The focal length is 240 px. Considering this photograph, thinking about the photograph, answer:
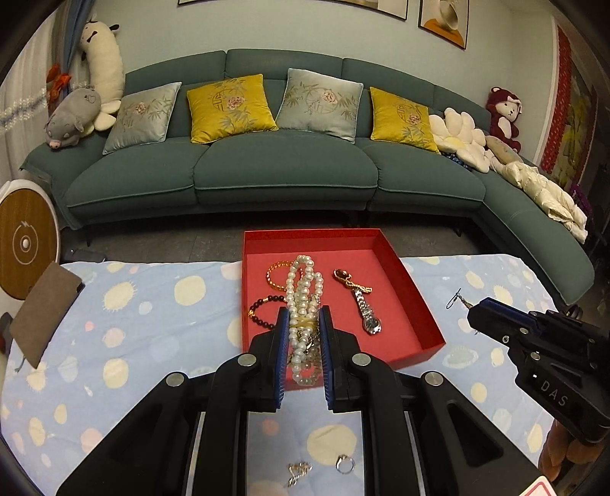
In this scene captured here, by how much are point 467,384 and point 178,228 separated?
1226 millimetres

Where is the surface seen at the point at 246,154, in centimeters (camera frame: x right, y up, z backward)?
(-22.3, 38.3, -81.2)

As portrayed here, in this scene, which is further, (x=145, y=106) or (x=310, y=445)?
(x=145, y=106)

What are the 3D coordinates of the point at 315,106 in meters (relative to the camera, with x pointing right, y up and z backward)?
(0.044, 0.741, -1.004)

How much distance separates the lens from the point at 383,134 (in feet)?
3.574

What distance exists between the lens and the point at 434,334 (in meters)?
0.266

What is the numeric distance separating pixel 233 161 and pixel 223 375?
0.846 meters

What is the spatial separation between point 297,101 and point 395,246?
878 mm

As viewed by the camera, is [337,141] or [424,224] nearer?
[337,141]

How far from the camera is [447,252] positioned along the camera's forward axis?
111.0 centimetres

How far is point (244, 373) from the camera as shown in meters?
0.067

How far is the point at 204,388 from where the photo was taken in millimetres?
64

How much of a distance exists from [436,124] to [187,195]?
1.453 meters

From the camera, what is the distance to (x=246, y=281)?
1.130 feet

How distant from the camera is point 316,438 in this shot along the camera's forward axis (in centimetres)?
19.9

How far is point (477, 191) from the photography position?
95.9cm

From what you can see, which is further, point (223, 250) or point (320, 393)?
point (223, 250)

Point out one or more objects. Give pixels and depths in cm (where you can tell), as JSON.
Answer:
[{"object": "ring", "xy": [345, 463]}, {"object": "red tray", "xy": [403, 282], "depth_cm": 34.2}, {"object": "silver watch", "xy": [368, 312], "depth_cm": 32.3}, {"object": "light blue cloth", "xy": [152, 305], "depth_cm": 29.6}, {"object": "green sofa", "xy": [286, 171], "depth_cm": 79.9}]
